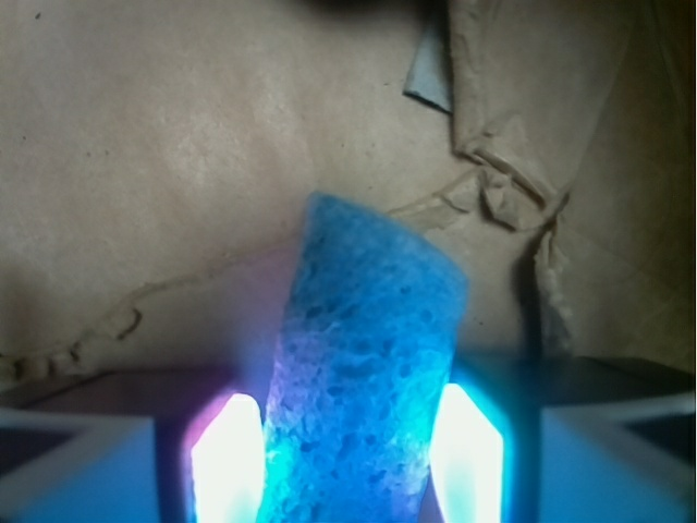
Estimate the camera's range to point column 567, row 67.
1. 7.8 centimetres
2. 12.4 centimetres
1
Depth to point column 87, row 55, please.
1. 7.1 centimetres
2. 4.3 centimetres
1
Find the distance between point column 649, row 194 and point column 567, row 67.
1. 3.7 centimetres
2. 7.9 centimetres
1
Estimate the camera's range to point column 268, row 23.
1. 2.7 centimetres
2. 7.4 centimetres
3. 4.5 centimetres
2
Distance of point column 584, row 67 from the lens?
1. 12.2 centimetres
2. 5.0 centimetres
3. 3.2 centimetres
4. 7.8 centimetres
4
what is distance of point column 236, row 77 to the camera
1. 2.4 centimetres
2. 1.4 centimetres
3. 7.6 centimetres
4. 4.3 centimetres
3
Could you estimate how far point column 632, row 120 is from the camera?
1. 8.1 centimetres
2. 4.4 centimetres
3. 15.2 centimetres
1
